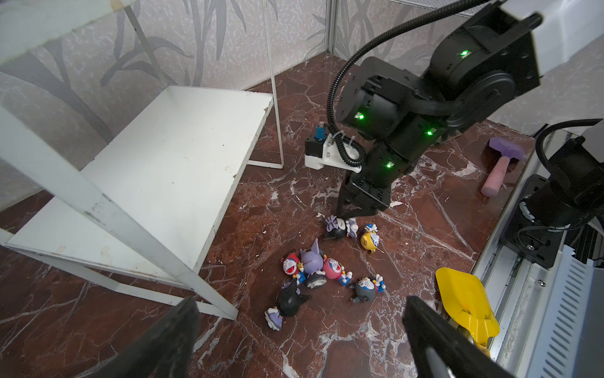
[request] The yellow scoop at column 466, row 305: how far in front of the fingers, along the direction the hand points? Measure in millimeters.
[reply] 128 mm
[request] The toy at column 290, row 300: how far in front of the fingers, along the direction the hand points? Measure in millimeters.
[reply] 137 mm
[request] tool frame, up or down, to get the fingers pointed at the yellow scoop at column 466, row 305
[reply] down
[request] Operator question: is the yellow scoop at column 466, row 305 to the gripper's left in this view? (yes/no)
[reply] no
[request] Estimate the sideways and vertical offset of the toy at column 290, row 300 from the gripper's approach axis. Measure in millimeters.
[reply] 12 mm left / 174 mm down
